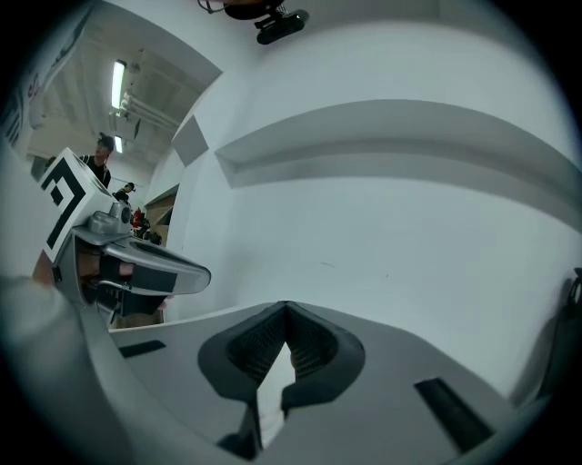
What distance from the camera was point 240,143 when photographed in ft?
1.69

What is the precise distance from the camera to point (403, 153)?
0.31m

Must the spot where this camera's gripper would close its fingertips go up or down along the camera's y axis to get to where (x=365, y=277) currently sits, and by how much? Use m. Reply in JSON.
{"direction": "down", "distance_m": 0.068}

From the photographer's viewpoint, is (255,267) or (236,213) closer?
(255,267)

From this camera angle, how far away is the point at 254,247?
0.54 meters

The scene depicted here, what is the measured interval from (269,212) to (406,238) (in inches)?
18.05

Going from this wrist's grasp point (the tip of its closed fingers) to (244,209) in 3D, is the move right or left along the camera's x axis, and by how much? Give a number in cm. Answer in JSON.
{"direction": "left", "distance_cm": 20.8}

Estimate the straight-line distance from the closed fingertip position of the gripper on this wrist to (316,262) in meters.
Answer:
0.32

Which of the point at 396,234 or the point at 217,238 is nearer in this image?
the point at 396,234

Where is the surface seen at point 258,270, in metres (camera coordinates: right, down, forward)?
(-0.124, 0.147, 0.515)

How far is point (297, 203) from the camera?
0.47m

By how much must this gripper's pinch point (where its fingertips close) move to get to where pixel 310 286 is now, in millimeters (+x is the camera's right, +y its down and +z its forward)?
(68, 114, 298)

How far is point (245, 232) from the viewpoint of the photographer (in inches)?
22.86

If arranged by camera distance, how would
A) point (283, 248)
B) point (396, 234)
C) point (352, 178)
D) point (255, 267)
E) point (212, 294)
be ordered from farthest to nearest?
1. point (212, 294)
2. point (255, 267)
3. point (283, 248)
4. point (352, 178)
5. point (396, 234)

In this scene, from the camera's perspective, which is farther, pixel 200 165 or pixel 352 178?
pixel 200 165

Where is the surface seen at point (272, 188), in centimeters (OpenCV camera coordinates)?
(-7.5, -18.0, 54.3)

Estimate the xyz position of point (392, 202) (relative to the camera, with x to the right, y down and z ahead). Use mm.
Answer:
(278, -80, 322)

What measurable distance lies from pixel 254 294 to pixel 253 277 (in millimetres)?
69

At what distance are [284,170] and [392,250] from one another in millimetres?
470

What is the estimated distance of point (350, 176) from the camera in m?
0.39

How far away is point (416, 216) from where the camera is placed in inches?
11.18

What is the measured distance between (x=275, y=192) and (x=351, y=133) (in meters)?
0.34

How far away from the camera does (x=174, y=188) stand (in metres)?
1.10

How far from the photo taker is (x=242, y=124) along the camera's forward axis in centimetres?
49.9

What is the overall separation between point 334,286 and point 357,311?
96 mm

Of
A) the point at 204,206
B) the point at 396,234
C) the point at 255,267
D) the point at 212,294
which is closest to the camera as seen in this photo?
the point at 396,234

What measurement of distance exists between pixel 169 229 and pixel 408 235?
115.8 cm
